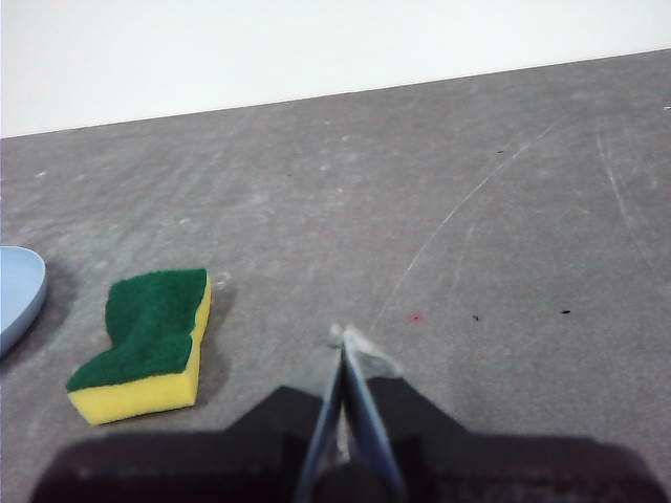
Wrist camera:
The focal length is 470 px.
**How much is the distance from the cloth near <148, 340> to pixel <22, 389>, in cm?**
10.8 cm.

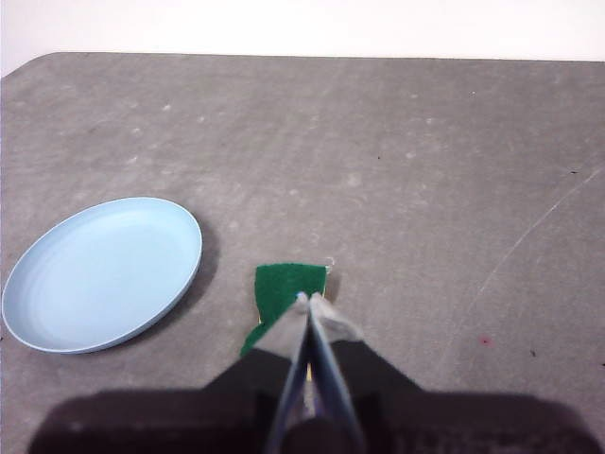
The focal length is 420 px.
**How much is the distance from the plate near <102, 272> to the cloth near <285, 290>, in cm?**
21.4 cm.

